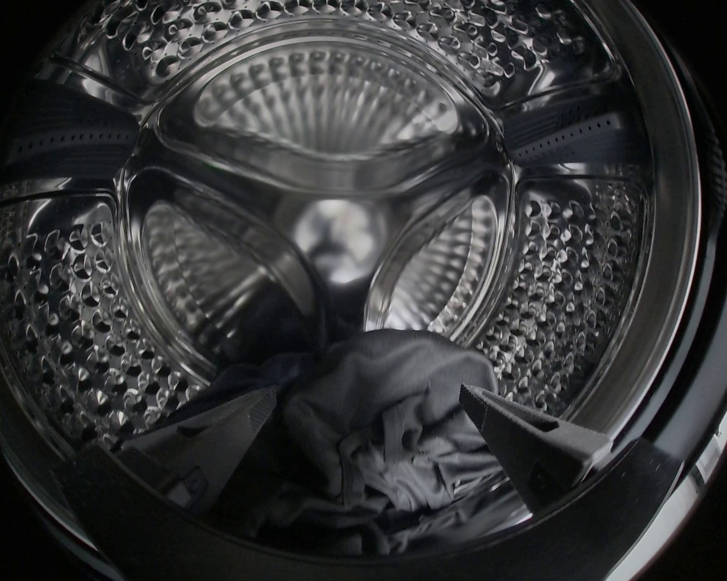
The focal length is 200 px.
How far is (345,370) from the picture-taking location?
13.1cm

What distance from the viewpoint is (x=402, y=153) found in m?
0.177

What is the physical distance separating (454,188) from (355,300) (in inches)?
6.90

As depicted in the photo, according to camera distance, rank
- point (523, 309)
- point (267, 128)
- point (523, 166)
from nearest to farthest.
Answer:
point (267, 128) → point (523, 166) → point (523, 309)

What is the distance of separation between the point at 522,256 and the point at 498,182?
112 mm

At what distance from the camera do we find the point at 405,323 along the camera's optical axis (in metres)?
0.251

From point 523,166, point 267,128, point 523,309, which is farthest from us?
point 523,309

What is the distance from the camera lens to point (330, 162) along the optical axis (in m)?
0.161

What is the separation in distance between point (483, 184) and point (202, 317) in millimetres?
395

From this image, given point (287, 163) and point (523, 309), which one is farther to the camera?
point (523, 309)

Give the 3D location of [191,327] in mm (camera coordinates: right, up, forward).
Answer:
(-208, -46, 189)

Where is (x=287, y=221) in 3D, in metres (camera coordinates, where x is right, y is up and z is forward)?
(-0.068, 0.062, 0.168)

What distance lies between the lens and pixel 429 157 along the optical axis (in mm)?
186

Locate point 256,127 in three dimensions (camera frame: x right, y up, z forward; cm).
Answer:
(-10.5, 16.0, 14.5)

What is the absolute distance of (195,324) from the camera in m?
0.192

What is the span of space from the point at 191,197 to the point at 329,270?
164mm

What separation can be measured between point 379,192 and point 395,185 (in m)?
0.019

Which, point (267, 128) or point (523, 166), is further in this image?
point (523, 166)

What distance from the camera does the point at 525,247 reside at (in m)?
0.230

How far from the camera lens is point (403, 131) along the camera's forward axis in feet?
0.575

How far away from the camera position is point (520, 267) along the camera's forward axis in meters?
0.240

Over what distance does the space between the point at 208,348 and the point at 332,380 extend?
186 millimetres

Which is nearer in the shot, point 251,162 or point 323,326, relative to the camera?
point 251,162
